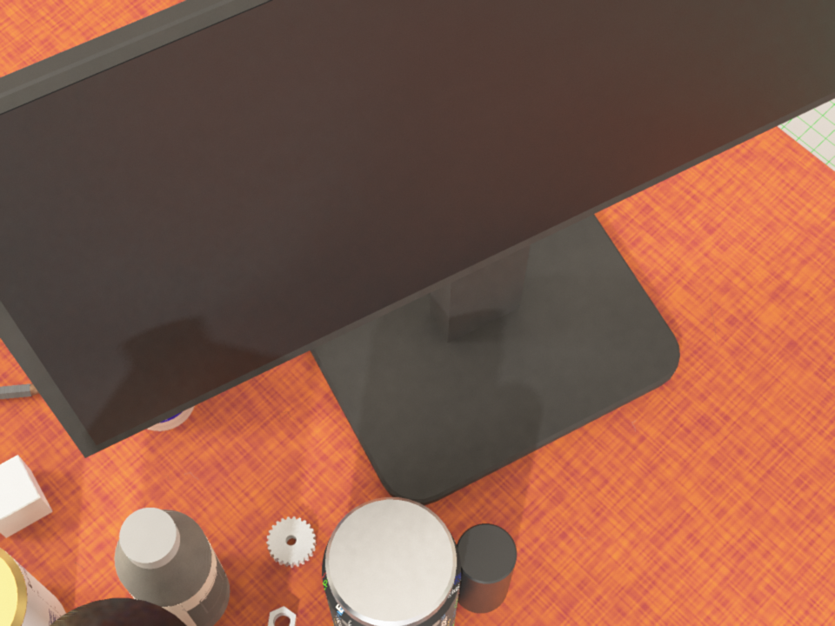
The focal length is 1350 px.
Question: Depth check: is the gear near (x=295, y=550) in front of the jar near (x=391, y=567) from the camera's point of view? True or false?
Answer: false

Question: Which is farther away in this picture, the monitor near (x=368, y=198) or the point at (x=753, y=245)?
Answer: the point at (x=753, y=245)

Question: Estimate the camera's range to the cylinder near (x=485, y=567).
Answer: 76.6 cm

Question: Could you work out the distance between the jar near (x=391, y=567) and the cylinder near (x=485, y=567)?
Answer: 7.6 cm

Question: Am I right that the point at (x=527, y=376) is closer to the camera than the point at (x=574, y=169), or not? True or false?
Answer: false

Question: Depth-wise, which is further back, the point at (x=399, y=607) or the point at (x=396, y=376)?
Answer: the point at (x=396, y=376)

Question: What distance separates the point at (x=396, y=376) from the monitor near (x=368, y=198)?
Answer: 26.0 cm

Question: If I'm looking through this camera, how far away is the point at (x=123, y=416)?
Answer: 72.4 cm

